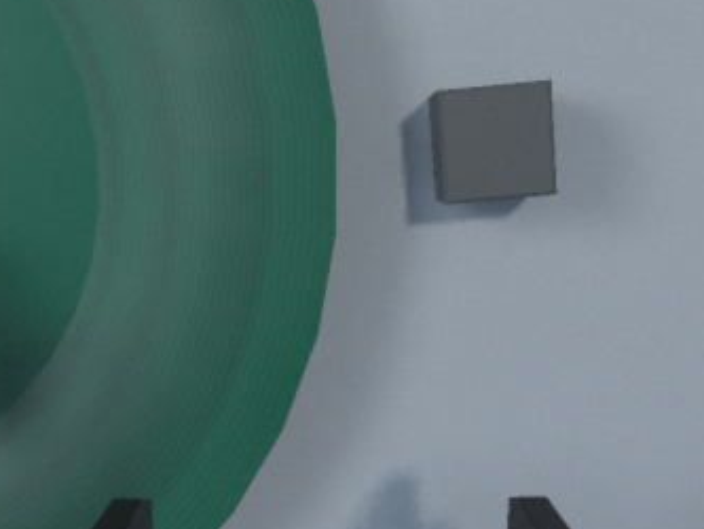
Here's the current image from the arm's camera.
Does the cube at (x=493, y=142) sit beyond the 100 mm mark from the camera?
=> Yep
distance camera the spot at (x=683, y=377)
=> 208 mm
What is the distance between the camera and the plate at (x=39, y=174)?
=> 198 mm
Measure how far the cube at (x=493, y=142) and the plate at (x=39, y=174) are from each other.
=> 104 mm
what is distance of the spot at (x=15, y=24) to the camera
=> 194 mm
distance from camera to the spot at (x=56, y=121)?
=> 197 mm
